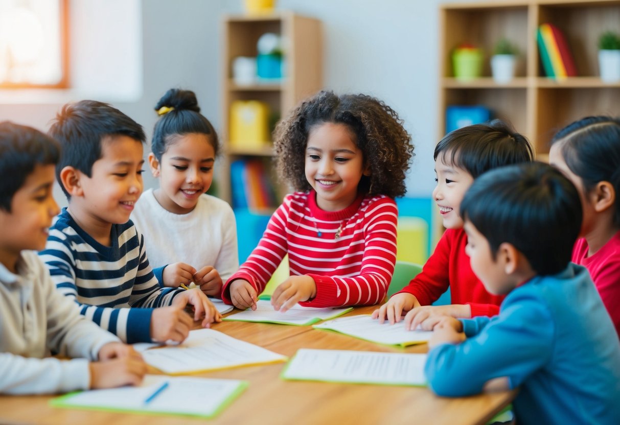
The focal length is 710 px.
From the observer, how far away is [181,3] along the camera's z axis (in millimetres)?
4637

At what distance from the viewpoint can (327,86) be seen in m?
4.78

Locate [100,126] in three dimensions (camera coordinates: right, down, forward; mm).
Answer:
(-451, -186, 1532)

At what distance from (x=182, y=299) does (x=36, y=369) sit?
52cm

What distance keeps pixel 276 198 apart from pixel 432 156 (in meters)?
1.08

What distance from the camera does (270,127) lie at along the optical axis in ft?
15.4

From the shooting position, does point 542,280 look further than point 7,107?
No

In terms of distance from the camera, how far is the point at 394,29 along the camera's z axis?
4.54m

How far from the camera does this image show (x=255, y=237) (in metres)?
3.61

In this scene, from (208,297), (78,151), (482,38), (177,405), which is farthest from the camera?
(482,38)

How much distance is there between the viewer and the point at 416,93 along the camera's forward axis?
4.52 m

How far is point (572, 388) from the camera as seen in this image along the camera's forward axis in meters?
1.24

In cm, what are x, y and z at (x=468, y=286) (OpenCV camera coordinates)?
(41, 19, 186)

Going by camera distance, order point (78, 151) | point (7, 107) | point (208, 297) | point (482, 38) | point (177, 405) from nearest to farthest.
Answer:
point (177, 405), point (78, 151), point (208, 297), point (7, 107), point (482, 38)

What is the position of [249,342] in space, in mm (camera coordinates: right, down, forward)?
(-121, 262, 1433)

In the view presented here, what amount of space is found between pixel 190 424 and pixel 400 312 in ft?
2.42

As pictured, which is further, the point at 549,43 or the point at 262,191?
the point at 262,191

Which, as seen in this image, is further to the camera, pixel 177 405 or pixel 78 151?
pixel 78 151

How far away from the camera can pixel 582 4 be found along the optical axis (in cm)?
388

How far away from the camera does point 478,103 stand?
14.2 feet

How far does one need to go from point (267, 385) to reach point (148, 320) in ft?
1.09

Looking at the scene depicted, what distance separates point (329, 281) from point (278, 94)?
3387 mm

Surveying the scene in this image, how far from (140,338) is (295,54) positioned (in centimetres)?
335
